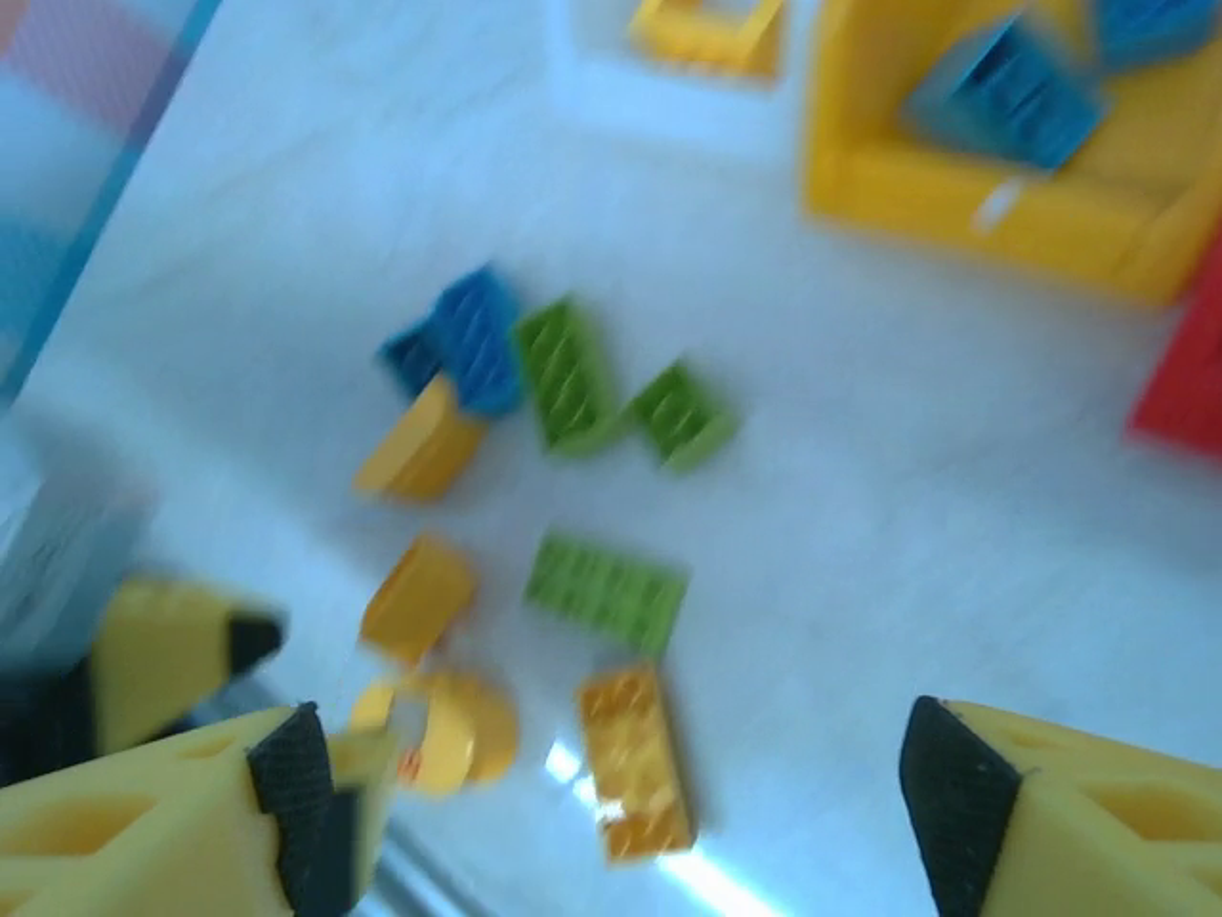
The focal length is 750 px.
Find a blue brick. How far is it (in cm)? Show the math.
Position in the image: (1003, 96)
Endpoints: (946, 55), (1069, 158)
Size in the image = sqrt((1069 - 946)^2 + (158 - 55)^2) = 160 px
Physical size ≈ 5.6 cm
Distance = focal length * physical size / size in the image = 750 * 5.6 / 160 = 26.2 cm
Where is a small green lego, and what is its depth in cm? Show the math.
Position in the image: (625, 597)
Endpoints: (592, 627), (617, 553)
Size in the image = sqrt((617 - 592)^2 + (627 - 553)^2) = 78 px
Physical size ≈ 3.0 cm
Distance = focal length * physical size / size in the image = 750 * 3.0 / 78 = 28.8 cm
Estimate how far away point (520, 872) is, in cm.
29.4
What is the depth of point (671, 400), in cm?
28.5
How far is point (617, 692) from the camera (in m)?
0.271
